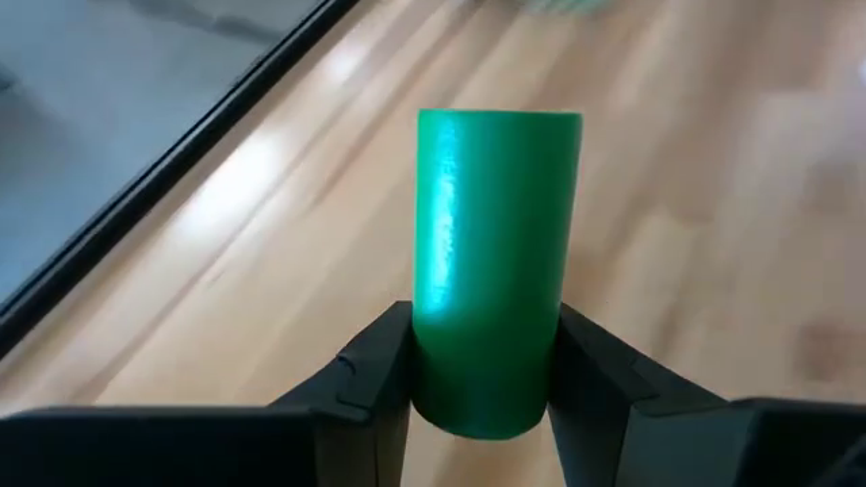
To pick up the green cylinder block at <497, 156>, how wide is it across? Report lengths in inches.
1.1 inches.
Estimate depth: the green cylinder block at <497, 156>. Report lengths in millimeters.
71 millimeters.
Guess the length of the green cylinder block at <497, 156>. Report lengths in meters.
0.060 meters.
